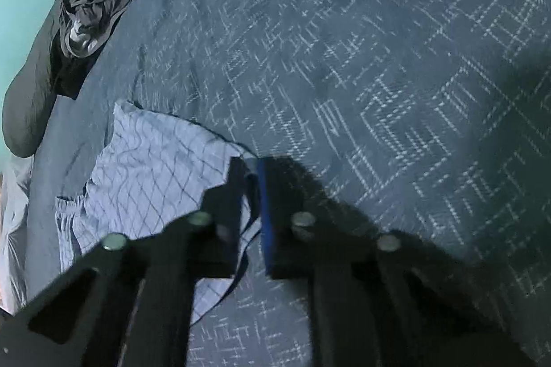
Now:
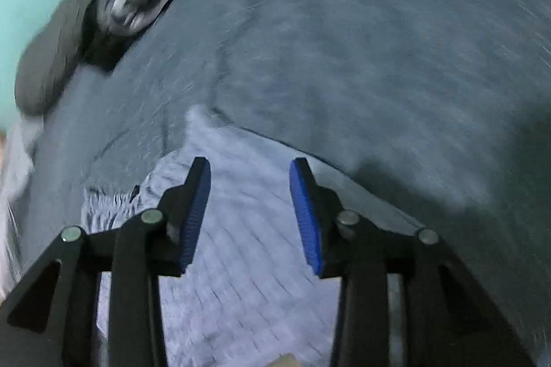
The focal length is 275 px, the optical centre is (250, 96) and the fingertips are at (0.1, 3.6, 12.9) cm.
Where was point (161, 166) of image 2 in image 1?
[98, 159]
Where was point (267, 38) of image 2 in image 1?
[170, 30]
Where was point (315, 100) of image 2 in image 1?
[195, 71]
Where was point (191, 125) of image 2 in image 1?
[115, 117]
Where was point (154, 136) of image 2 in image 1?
[101, 138]
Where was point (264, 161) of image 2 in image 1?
[155, 132]
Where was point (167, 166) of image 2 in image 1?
[101, 157]
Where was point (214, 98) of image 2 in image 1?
[134, 92]
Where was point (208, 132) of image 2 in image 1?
[124, 119]
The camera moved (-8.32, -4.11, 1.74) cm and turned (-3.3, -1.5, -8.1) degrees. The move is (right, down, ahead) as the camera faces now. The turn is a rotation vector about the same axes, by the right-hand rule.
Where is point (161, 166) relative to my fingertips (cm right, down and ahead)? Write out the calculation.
Same point in image 1: (98, 159)
Lens distortion: too large to triangulate
Estimated depth ≈ 26.9 cm
Right of the camera ≈ -9.3 cm
Down from the camera ≈ 7.3 cm
Offset = (right, down, depth) - fingertips = (-9.3, 7.3, 26.9) - (0.1, 3.6, 12.9) = (-9.4, 3.7, 14.0) cm
Between the fingers? no
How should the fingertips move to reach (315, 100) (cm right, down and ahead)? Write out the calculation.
Same point in image 1: (195, 71)
Lens distortion: small
Corrected for the turn = (195, 71) rotated by (3.3, 1.5, 8.1) degrees = (207, 48)
Parallax in x = 207 - 315 = -108 px
Pixels from centre = 207 - 250 = -43 px
Depth = (focal length × move right - pixels from centre × move ahead) / parallax = (275 × (-8.32) - (-43) × 1.74) / (-108) = (-2288 - (-74.82)) / (-108) = -2213.18 / (-108) = 20.5 cm
Right of the camera = (x - centre x) × depth / focal length = (315 - 250) × 20.5 / 275 = 4.8 cm
Down from the camera = (y - centre y) × depth / focal length = (100 - 96) × 20.5 / 275 = 0.3 cm
Offset = (right, down, depth) - fingertips = (4.8, 0.3, 20.5) - (0.1, 3.6, 12.9) = (4.7, -3.3, 7.6) cm
Between the fingers? no
